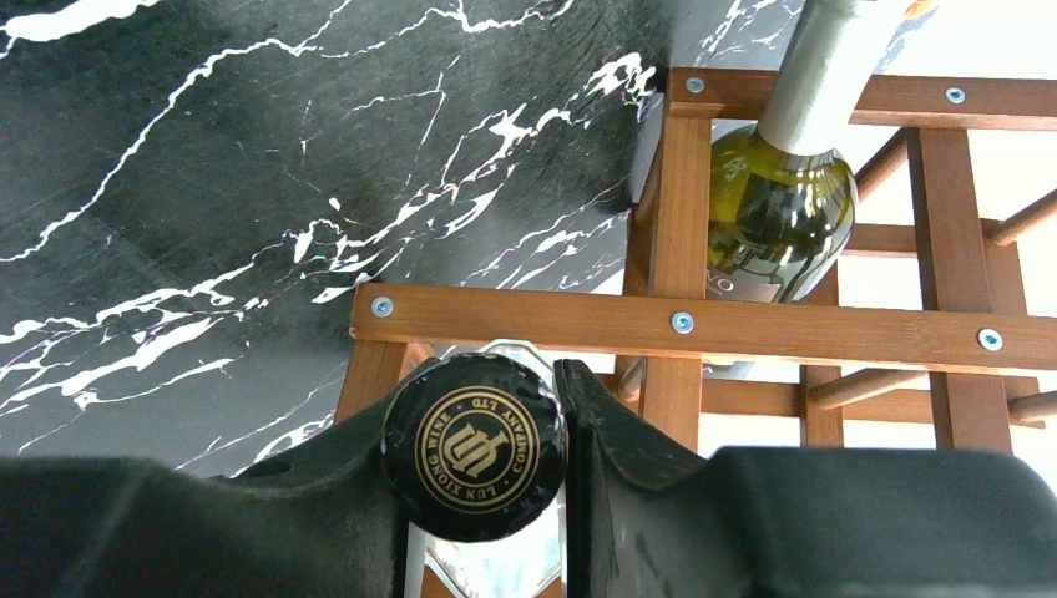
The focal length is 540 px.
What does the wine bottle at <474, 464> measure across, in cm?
2.9 centimetres

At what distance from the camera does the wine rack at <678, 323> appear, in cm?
18.7 centimetres

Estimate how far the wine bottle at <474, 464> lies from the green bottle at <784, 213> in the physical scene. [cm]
18.0 centimetres

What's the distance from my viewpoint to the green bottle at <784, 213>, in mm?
214 millimetres

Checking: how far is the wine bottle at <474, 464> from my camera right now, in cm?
8.5 centimetres

